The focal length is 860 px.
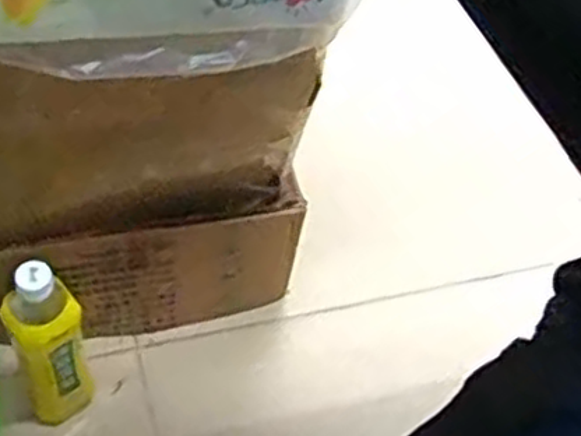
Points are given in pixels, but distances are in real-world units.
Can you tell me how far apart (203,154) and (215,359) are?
249mm

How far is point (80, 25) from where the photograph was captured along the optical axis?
0.564 metres

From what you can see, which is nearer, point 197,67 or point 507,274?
point 197,67

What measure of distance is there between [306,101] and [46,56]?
10.05 inches

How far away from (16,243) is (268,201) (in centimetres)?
24.7

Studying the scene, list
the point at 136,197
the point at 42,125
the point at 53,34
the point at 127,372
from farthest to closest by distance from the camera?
the point at 127,372 > the point at 136,197 > the point at 42,125 > the point at 53,34

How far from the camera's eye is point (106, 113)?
715mm

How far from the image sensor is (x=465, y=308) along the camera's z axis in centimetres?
97.6

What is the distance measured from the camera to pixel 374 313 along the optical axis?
967 mm

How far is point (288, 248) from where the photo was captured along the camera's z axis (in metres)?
0.910

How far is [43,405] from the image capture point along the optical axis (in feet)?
2.796

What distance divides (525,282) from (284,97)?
0.403m

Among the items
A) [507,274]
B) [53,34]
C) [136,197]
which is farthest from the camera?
[507,274]

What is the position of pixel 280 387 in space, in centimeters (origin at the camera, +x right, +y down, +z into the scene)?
(-1.2, 17.9, 91.5)

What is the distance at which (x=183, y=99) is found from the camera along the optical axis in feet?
2.369

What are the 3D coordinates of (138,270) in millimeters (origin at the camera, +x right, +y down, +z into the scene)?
(-151, 52, 850)

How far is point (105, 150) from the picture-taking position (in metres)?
0.750

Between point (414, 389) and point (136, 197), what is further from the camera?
point (414, 389)

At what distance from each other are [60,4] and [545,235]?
65.7cm

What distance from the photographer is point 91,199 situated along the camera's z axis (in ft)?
2.583

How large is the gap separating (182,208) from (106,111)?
150 mm

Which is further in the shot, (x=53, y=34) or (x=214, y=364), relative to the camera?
(x=214, y=364)

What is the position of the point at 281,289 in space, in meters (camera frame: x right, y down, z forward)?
(-0.010, 0.079, 0.951)
